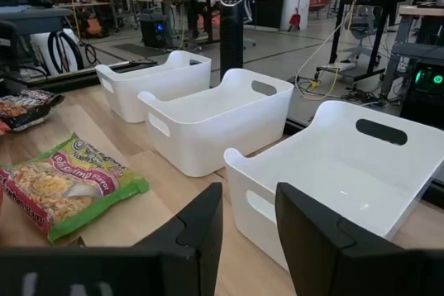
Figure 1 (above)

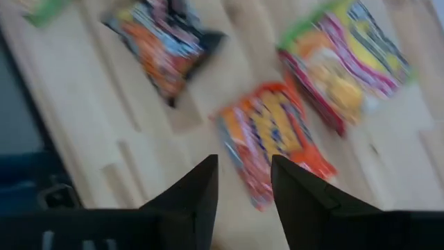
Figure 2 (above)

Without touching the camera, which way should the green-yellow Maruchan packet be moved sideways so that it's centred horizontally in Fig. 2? Left
